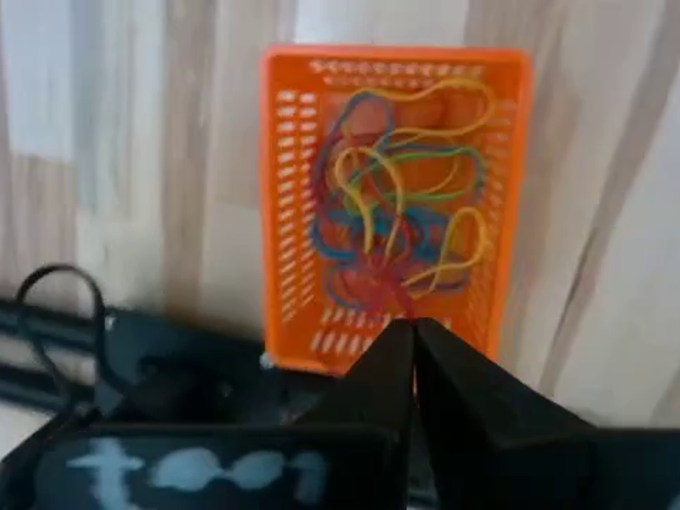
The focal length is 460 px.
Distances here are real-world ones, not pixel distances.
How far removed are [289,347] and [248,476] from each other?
0.207 m

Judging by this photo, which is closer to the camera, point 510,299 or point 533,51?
point 533,51

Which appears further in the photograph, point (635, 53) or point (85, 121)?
point (85, 121)

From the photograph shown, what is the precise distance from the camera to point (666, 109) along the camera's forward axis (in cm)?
21.6

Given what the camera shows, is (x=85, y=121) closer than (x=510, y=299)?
No

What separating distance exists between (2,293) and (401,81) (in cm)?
31.0

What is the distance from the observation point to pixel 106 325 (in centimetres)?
29.4

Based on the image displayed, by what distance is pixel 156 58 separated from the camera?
0.869 feet

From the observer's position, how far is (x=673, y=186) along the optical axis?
0.224 m

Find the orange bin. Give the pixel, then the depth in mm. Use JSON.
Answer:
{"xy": [394, 199], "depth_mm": 249}

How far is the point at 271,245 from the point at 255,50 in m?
0.112

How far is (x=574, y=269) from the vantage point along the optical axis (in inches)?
9.73

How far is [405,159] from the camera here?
0.802 ft

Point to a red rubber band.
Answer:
(376, 295)

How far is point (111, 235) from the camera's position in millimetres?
304

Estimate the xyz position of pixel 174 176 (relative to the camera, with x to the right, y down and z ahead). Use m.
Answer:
(-0.098, -0.047, 0.283)

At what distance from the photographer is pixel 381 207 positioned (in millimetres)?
252

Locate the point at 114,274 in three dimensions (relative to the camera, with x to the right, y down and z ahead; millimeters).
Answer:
(-148, 13, 312)

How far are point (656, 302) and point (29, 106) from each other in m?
0.385
